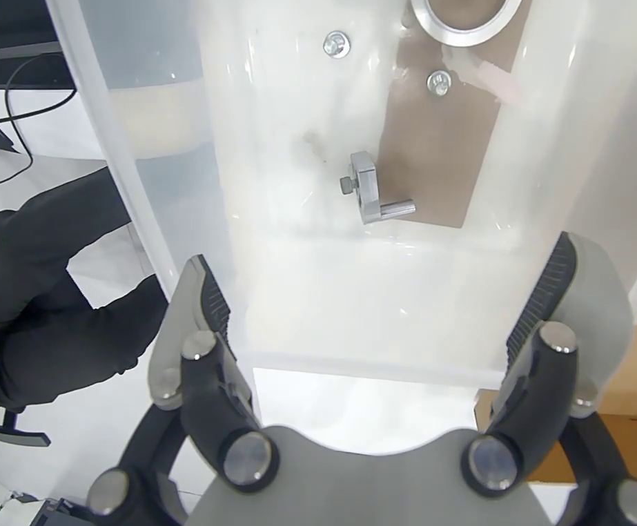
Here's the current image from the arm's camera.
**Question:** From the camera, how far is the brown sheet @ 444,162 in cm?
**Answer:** Around 18.6 cm

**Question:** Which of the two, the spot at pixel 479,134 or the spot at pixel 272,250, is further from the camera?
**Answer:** The spot at pixel 272,250

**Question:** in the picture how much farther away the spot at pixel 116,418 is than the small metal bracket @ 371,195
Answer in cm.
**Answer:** Around 211.3 cm

